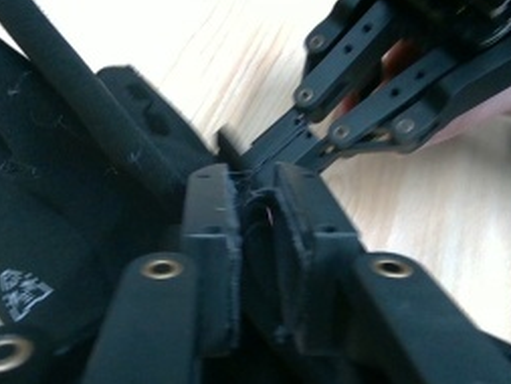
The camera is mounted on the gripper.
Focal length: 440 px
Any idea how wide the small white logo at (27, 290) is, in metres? 0.015 m
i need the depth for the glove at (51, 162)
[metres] 0.167 m
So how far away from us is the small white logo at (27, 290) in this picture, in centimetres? 14.1 cm
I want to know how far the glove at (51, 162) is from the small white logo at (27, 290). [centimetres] 5.1 cm
